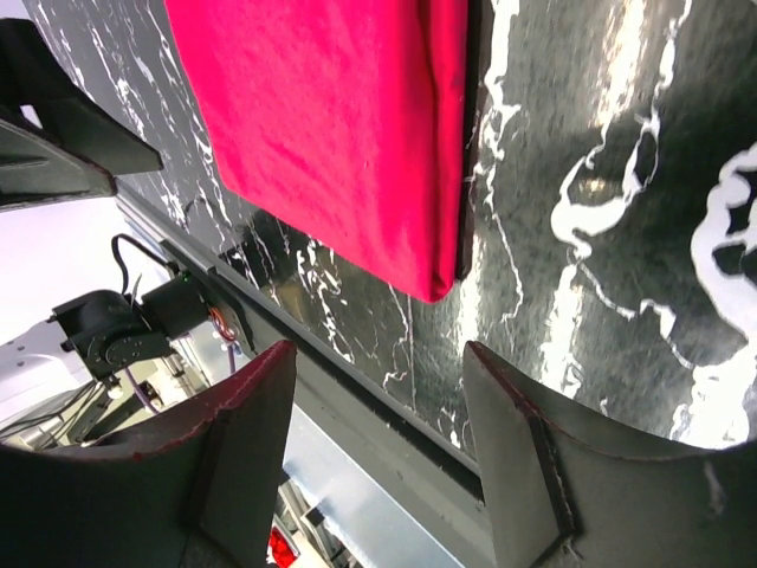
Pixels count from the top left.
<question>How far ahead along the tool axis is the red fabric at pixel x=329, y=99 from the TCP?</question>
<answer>approximately 7.9 centimetres</answer>
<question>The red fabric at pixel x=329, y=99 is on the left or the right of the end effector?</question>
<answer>left</answer>
